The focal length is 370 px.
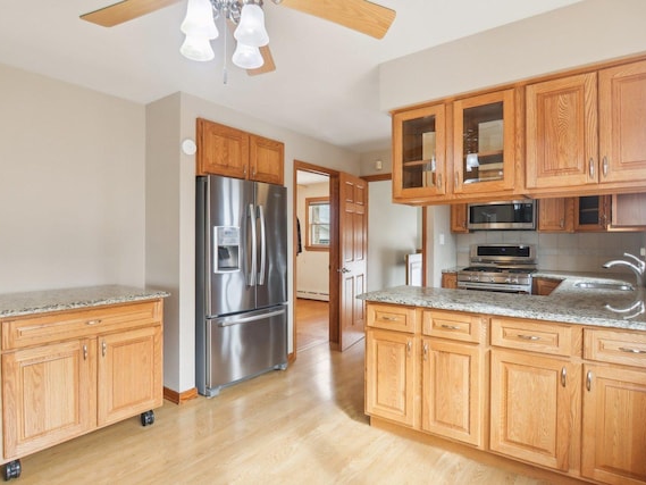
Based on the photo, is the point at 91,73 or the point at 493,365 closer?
the point at 493,365

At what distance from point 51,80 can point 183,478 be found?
9.06ft

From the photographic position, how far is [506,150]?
208 cm

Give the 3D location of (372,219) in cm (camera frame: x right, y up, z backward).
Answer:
(74, 33, -539)

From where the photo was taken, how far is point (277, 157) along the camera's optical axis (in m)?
3.61

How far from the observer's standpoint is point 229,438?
2.36 m

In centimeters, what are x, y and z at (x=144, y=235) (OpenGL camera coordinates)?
(-152, 6, -318)

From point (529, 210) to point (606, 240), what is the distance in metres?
0.82

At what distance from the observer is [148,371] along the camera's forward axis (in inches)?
100.0

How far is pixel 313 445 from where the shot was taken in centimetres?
226

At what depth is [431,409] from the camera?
217 centimetres

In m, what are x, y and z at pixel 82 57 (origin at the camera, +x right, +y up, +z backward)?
(-1.51, 1.16, -2.34)

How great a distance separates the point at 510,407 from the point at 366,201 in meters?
3.14

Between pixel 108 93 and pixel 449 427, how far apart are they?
3397 millimetres

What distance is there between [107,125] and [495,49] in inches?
111

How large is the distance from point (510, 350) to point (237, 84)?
2498mm

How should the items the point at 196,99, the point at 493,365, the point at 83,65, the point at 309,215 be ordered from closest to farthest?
the point at 493,365, the point at 83,65, the point at 196,99, the point at 309,215

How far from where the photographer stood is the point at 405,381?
227cm

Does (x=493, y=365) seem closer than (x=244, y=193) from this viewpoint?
Yes

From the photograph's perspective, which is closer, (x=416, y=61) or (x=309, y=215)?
(x=416, y=61)

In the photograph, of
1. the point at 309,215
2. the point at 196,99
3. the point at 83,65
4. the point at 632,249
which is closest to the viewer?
the point at 83,65

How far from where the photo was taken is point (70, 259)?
109 inches

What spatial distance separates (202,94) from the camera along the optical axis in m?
2.91
